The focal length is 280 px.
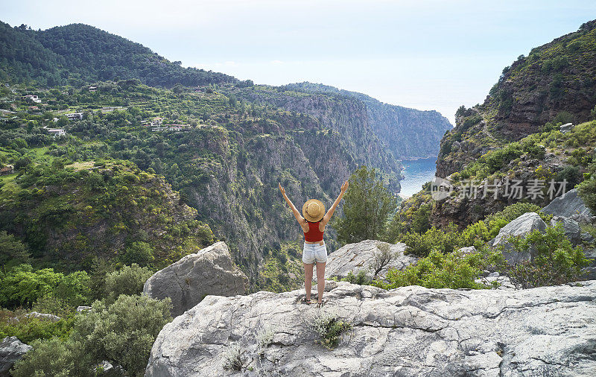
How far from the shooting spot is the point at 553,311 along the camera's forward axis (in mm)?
5734

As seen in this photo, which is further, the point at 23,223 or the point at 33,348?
the point at 23,223

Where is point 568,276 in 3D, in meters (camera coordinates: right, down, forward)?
(7.79, 2.55, 8.02)

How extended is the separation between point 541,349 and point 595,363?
0.72 m

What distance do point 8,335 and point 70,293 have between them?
1332cm

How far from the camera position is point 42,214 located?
40250 mm

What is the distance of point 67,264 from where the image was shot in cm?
3909

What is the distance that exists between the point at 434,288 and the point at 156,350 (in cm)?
877

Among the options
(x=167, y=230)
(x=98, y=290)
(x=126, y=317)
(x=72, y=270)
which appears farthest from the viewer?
(x=167, y=230)

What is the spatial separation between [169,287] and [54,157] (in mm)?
56861

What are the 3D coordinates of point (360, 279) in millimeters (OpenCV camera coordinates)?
(2908, 4181, 12844)

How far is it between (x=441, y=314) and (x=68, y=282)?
123ft

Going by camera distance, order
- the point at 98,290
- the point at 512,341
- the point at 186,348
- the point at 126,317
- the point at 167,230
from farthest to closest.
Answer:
the point at 167,230
the point at 98,290
the point at 126,317
the point at 186,348
the point at 512,341

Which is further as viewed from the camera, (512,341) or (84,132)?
(84,132)

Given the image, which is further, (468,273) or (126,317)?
(126,317)

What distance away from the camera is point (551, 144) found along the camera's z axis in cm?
2723

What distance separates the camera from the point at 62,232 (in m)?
40.9

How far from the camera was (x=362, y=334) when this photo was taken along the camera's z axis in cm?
697

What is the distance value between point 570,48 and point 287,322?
236ft

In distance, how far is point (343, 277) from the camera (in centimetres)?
1609

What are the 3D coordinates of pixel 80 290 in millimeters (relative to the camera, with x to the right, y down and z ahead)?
(-23848, 11167, 30531)

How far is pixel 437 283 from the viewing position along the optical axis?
30.5ft

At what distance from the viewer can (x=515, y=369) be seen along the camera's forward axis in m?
4.96
